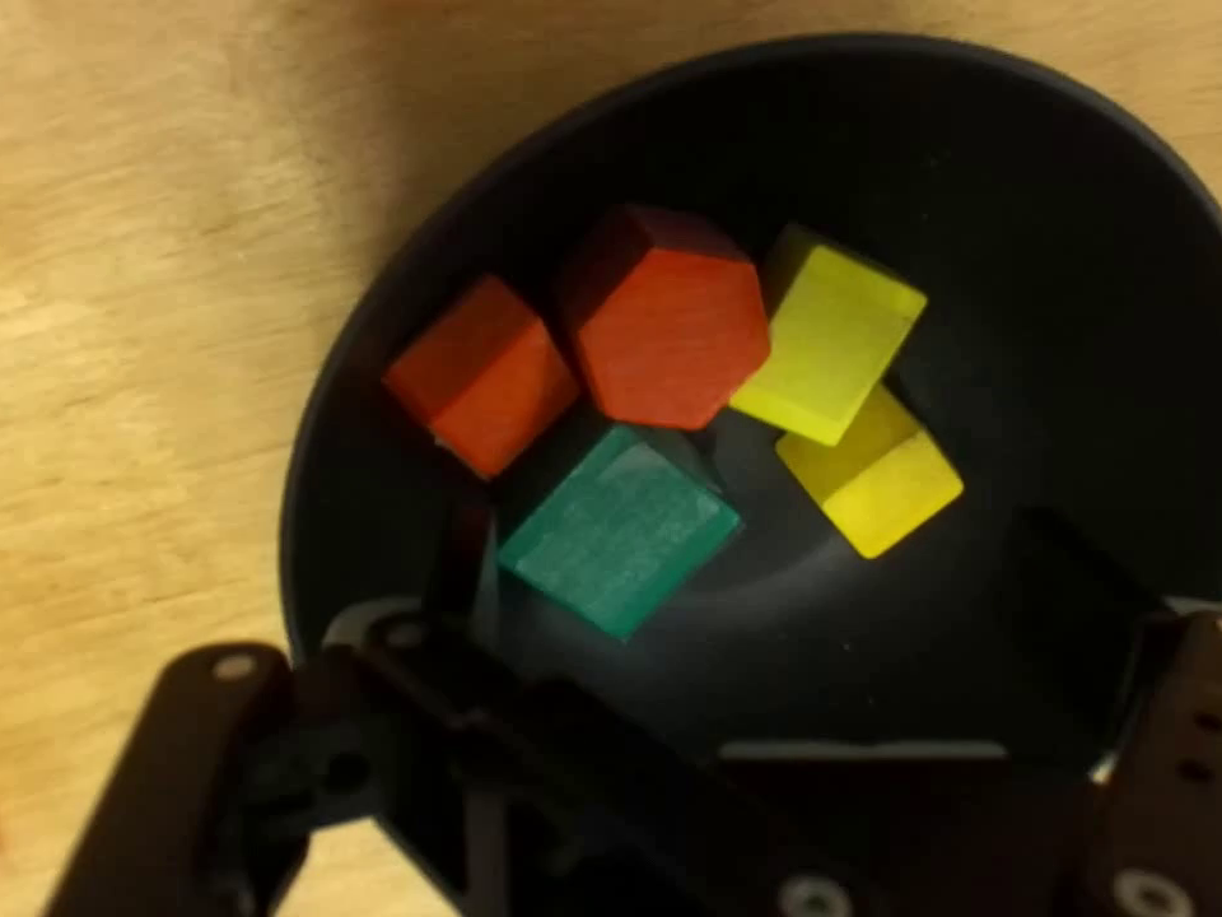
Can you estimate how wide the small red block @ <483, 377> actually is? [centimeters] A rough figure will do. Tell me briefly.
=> Somewhere near 3 centimeters.
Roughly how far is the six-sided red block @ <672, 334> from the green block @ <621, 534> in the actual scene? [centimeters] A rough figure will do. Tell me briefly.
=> Just about 4 centimeters.
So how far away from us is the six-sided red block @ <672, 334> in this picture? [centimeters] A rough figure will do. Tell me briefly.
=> Estimated at 17 centimeters.
